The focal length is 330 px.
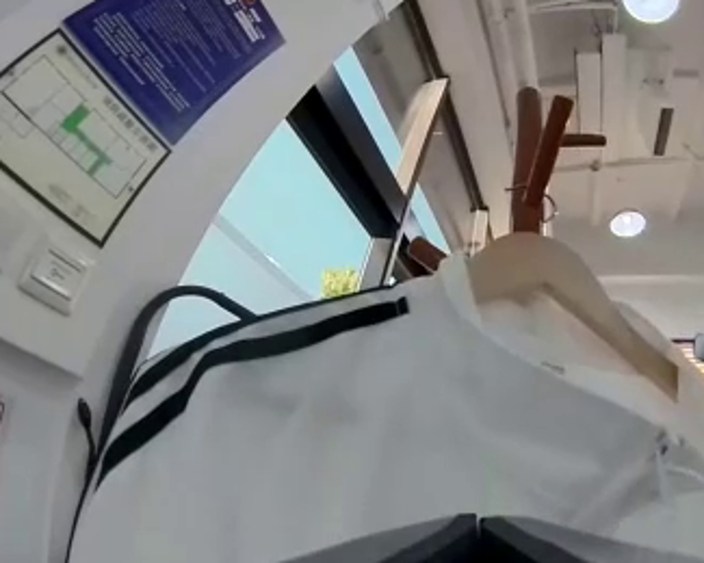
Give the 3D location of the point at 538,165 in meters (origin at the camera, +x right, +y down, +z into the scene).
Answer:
(0.145, -0.104, 0.242)

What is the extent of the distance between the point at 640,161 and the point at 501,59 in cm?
274.1

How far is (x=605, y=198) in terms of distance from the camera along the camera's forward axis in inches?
165.97

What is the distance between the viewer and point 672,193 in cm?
360.5

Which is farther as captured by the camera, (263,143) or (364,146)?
(364,146)

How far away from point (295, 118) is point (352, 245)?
0.648m

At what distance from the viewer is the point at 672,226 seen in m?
3.957

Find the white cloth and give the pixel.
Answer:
[352,440]

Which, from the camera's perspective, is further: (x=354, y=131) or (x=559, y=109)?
(x=354, y=131)

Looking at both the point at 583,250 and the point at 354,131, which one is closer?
the point at 354,131

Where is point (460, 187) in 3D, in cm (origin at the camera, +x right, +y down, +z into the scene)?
(117.0, -111.8, 365.8)

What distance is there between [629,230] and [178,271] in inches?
209.13

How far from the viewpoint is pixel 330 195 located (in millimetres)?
1622

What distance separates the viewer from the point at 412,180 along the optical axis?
81.25 inches

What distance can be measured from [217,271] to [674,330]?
18.672 feet

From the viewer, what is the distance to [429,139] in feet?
7.685

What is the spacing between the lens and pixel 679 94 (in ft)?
8.341

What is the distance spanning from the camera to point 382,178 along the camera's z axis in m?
1.703
